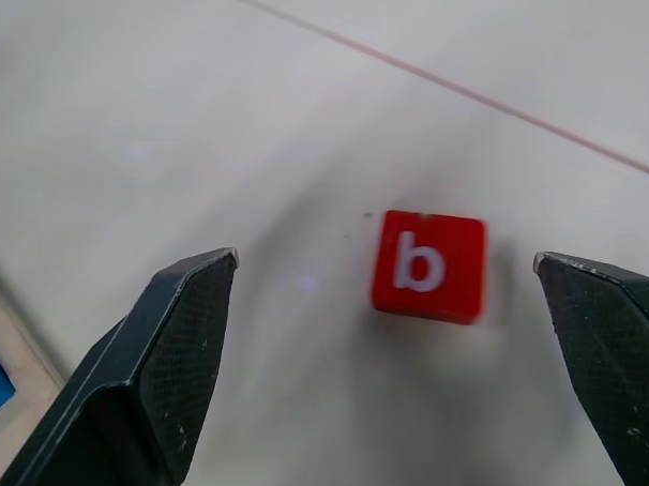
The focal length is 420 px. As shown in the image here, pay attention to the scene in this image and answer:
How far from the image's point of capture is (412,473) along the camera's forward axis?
10.1 centimetres

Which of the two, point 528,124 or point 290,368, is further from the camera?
point 528,124

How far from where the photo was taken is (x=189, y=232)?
14.3cm

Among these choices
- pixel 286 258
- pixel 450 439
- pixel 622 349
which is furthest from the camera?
pixel 286 258

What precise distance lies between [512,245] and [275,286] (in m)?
0.072

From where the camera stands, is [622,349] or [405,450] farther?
[405,450]

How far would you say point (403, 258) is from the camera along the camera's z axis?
0.117 meters

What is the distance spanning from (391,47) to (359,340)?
12.5cm

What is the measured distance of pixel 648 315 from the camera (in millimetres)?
68

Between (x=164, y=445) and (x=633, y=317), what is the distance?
0.254 feet

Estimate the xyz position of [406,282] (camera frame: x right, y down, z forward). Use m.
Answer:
(0.022, 0.010, 0.114)

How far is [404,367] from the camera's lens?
0.372ft

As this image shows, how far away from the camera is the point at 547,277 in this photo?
0.096m

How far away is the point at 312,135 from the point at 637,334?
0.387ft

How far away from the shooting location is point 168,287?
0.237ft

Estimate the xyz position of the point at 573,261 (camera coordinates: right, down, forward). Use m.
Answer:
(0.052, 0.004, 0.089)

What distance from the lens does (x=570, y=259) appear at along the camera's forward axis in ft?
0.297

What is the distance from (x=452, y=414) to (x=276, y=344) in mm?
50

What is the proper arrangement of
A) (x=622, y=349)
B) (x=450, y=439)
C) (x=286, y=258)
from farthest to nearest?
(x=286, y=258) → (x=450, y=439) → (x=622, y=349)

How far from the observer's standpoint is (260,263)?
0.440ft

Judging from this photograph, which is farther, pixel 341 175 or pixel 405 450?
pixel 341 175

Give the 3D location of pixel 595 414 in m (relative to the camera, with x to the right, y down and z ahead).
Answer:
(0.050, 0.032, 0.079)

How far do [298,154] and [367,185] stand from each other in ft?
0.095
